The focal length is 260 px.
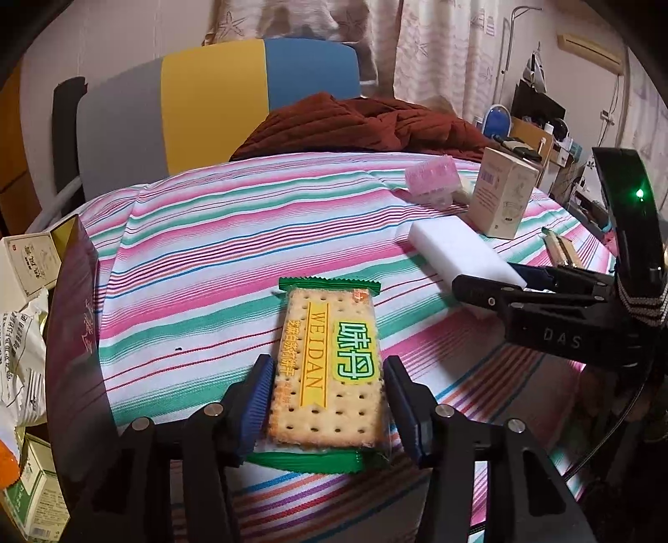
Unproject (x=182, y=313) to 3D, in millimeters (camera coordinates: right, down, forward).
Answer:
(-91, 13, 141)

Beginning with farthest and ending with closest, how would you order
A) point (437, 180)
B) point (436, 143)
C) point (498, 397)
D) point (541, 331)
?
1. point (436, 143)
2. point (437, 180)
3. point (498, 397)
4. point (541, 331)

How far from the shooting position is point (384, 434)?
0.297 feet

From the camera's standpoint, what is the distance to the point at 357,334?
0.401 ft

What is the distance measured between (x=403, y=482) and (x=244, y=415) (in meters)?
0.074

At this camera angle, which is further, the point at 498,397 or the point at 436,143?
the point at 436,143

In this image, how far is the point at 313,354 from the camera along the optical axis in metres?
0.114

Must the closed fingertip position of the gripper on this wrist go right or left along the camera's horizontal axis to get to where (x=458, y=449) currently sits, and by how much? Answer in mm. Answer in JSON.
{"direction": "right", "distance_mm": 37}

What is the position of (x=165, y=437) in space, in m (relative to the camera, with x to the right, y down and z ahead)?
(-0.053, 0.048, 0.062)

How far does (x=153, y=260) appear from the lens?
17.5cm

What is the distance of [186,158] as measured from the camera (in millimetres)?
688

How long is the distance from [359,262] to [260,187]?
172mm

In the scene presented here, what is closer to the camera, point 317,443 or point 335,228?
point 317,443

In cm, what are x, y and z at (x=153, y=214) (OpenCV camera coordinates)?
(-19.7, -8.7, 22.9)

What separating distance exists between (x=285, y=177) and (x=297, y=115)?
186 mm

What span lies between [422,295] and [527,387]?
99 mm

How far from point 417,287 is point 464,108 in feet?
5.062

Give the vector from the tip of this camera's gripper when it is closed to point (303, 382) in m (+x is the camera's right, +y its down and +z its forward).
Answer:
(-0.010, 0.004, -0.027)

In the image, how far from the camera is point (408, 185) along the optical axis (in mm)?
271

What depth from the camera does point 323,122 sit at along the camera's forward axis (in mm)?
367

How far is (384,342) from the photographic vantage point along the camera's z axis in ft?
0.462

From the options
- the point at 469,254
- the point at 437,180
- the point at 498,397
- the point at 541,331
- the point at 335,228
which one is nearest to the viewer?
the point at 541,331

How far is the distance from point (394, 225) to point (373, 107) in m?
0.441

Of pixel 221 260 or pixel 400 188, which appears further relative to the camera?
pixel 400 188

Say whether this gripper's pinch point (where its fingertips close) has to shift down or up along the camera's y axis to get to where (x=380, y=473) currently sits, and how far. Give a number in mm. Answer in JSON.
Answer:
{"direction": "down", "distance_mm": 43}

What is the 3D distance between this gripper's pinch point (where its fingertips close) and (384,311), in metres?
0.049

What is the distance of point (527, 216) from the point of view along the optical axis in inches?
12.42
